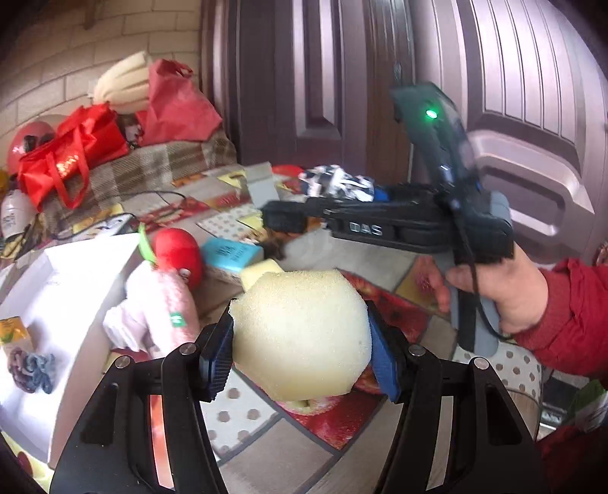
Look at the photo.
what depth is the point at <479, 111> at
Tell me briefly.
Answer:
Estimated at 38.1 centimetres.
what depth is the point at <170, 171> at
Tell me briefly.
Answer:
Estimated at 64.0 centimetres.
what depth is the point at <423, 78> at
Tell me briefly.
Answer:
Estimated at 42.6 centimetres.
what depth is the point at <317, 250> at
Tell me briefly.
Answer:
Estimated at 30.0 centimetres.
